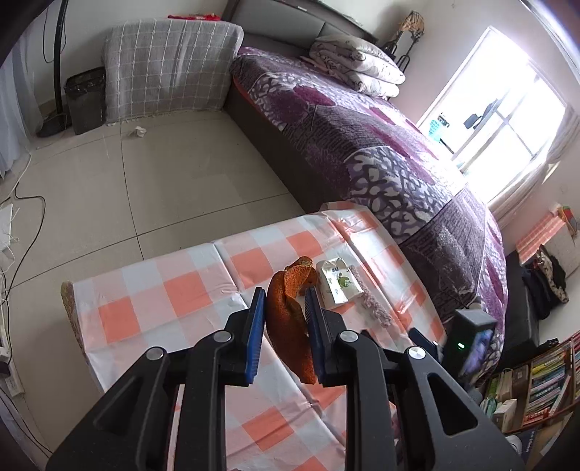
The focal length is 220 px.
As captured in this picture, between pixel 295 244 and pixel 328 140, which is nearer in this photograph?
pixel 295 244

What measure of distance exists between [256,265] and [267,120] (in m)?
0.715

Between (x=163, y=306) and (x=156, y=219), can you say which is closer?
(x=163, y=306)

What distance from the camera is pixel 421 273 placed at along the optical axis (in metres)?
0.508

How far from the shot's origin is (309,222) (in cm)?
45.3

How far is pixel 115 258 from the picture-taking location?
48.6 centimetres

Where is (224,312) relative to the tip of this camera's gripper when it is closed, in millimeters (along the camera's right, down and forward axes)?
(-84, 66, 161)

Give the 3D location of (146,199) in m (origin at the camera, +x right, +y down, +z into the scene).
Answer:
(-0.453, -0.131, 0.618)

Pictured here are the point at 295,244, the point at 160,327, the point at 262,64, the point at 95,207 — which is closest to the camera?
the point at 160,327

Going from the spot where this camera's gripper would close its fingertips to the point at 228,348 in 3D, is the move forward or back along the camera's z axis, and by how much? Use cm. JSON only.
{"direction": "back", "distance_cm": 5.8}

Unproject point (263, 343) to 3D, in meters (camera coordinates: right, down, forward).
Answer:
(-0.031, 0.145, 0.287)

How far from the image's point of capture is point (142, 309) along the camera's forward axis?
24.5 centimetres

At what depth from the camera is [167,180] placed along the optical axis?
69.1 centimetres

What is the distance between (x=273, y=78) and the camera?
746 mm

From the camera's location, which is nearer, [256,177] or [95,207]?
[95,207]

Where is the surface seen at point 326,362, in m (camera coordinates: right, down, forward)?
(0.014, 0.042, 0.067)

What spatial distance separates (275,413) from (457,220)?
2.549 ft

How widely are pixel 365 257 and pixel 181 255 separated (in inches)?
13.83

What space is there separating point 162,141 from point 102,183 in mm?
331

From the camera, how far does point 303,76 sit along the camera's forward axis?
89.4 centimetres

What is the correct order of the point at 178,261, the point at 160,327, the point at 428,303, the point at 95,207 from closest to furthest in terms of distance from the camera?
the point at 160,327 → the point at 178,261 → the point at 428,303 → the point at 95,207

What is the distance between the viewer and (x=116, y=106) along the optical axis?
0.673 m

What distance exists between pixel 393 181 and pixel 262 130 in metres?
0.599

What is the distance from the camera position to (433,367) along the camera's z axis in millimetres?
54

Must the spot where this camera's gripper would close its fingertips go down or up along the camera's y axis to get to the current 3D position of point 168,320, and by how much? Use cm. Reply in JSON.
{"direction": "down", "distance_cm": 7.2}

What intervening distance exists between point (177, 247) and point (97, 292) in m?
0.365

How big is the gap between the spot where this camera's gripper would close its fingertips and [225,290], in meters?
0.202
